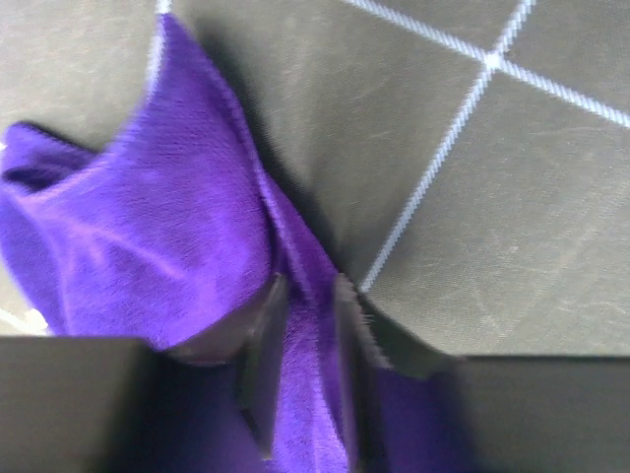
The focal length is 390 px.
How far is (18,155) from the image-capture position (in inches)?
6.29

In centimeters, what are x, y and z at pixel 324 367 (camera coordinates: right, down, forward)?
(0.3, 5.6, 16.4)

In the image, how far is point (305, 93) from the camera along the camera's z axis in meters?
0.126

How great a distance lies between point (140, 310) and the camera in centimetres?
16.6

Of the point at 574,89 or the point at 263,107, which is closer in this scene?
the point at 574,89

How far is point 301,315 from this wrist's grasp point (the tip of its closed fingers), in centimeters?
1.6

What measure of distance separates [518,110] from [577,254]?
5.1 centimetres

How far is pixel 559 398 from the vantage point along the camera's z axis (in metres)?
0.031

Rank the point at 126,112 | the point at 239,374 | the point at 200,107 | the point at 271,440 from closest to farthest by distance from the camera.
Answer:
the point at 239,374
the point at 271,440
the point at 200,107
the point at 126,112

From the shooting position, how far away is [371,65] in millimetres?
117

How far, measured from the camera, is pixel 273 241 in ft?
0.483

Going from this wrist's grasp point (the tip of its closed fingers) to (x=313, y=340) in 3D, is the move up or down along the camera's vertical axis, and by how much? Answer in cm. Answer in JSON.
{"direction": "down", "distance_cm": 2.5}

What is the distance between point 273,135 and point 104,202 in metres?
0.066

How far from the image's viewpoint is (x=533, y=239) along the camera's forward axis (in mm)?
125

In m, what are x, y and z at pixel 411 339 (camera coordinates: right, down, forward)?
(0.021, 0.023, 0.085)

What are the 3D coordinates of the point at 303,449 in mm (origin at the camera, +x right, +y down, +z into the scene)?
(-6, 101, 181)

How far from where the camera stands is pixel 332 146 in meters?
0.131

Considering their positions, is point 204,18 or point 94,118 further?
point 94,118

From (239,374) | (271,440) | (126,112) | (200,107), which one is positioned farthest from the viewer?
(126,112)

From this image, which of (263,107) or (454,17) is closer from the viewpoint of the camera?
(454,17)

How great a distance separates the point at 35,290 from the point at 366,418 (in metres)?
0.173

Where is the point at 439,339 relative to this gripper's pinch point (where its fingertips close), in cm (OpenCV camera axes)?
(5.1, 2.2, 0.1)

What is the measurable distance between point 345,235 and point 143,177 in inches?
2.92

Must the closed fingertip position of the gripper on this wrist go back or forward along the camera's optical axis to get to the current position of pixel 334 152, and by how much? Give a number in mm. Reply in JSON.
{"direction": "back", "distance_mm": 18}

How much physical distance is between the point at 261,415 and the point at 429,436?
52 millimetres

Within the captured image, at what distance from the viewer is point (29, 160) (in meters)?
0.159
